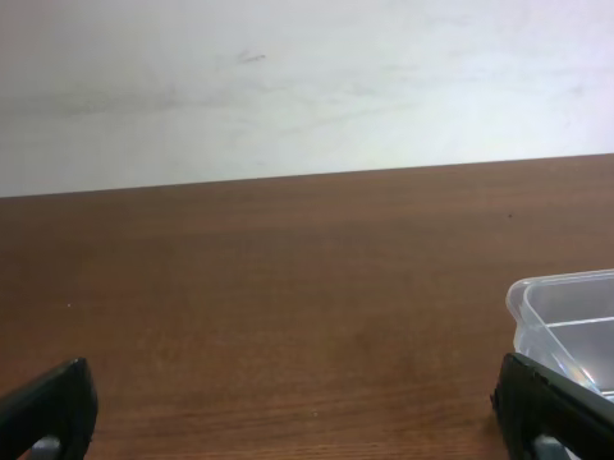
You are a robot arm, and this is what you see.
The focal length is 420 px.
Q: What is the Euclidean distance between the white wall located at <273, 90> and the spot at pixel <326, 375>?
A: 0.404 metres
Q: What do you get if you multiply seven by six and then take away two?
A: Forty
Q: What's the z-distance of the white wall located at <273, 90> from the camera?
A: 0.570 metres
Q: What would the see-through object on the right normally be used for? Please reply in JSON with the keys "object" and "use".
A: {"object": "clear open-topped container", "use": "holding or storing things"}
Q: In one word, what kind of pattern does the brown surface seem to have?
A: Woodgrain
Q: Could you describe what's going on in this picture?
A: A mostly empty brown surface with a wood-like look stretches across the view, meeting a pale, plain surface behind it. A clear, open-topped container is partly visible at the right edge. Two dark gripper fingers poke in at the lower left and lower right corners.
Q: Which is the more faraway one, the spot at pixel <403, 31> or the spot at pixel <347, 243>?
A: the spot at pixel <403, 31>
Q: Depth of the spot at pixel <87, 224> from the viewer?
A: 0.532 metres
